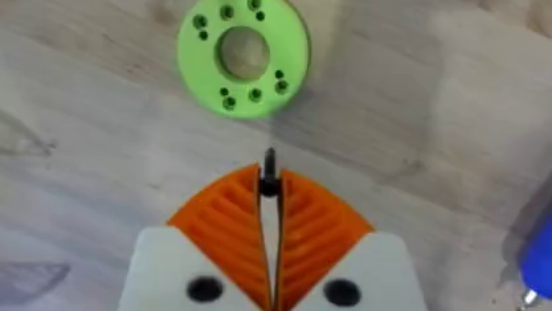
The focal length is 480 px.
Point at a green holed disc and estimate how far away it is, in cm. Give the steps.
Pixel: (237, 5)
Opposite edges: (178, 51), (309, 51)
Size in pixels = 309 - 178 = 131 px
True size: about 8.9 cm
Depth = focal length * true size / size in pixels = 480 * 8.9 / 131 = 32.6 cm
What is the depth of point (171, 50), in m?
0.35
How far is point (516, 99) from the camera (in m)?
0.35
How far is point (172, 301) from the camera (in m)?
0.13
